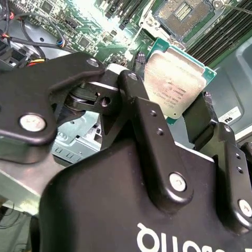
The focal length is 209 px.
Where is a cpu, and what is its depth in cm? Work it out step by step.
Position in the image: (175, 78)
Endpoints: (147, 59), (194, 98)
Size in the image = √((194 − 147)² + (98 − 59)²) = 61 px
Physical size ≈ 4.4 cm
Depth = focal length × physical size ÷ size in the image = 209 × 4.4 ÷ 61 = 15.1 cm
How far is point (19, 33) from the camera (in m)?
0.282
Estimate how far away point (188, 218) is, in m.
0.068
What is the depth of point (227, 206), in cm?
7.3
